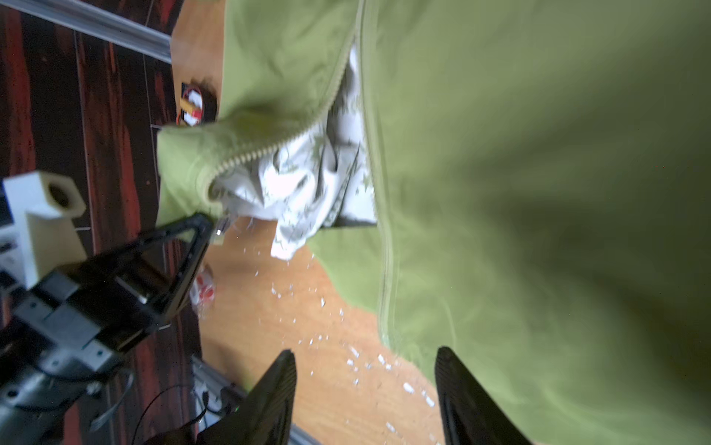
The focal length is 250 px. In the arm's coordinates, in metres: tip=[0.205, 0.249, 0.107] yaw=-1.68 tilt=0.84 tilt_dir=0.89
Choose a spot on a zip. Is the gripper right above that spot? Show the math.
Zip: pixel (364, 38)
Where the gripper would land: (456, 296)
Error right in the picture ~ -0.047 m
Error up in the picture ~ 0.155 m
Picture right, in the arm's axes = (cos(yaw), sin(yaw)) = (cos(-1.68), sin(-1.68)) = (-0.109, -0.994)
Picture up, in the arm's axes = (-sin(yaw), cos(yaw)) = (0.994, -0.109)
Move = error right * picture right + error up * picture up = -0.047 * (-0.109, -0.994) + 0.155 * (0.994, -0.109) = (0.159, 0.030) m
Target = tip + move = (0.205, 0.249) + (0.159, 0.030) = (0.364, 0.279) m
Distance to move = sqrt(0.159**2 + 0.030**2) = 0.162 m
Lined up (within 0.02 m)? 0.162 >= 0.02, so no
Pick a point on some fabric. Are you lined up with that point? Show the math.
Fabric: pixel (537, 110)
Where the gripper would land: (456, 296)
Error right in the picture ~ 0.044 m
Error up in the picture ~ 0.094 m
Picture right, in the arm's axes = (cos(yaw), sin(yaw)) = (cos(-1.68), sin(-1.68)) = (-0.109, -0.994)
Picture up, in the arm's axes = (-sin(yaw), cos(yaw)) = (0.994, -0.109)
Move = error right * picture right + error up * picture up = 0.044 * (-0.109, -0.994) + 0.094 * (0.994, -0.109) = (0.089, -0.054) m
Target = tip + move = (0.205, 0.249) + (0.089, -0.054) = (0.294, 0.195) m
Distance to move = sqrt(0.089**2 + (-0.054)**2) = 0.104 m
Lined up (within 0.02 m)? 0.104 >= 0.02, so no
